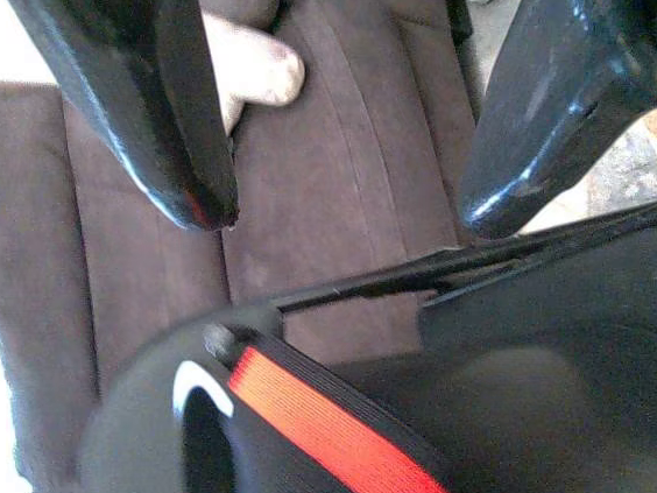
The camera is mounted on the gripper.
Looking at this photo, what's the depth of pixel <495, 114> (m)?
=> Roughly 0.081 m from the viewpoint.
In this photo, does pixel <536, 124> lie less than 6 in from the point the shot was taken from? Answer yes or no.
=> yes
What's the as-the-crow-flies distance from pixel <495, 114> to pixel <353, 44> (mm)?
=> Just about 680 mm.
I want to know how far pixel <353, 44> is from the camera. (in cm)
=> Roughly 70.0 cm from the viewpoint.
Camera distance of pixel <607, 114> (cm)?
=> I'd estimate 6.0 cm.
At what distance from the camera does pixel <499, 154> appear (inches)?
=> About 3.2 in.
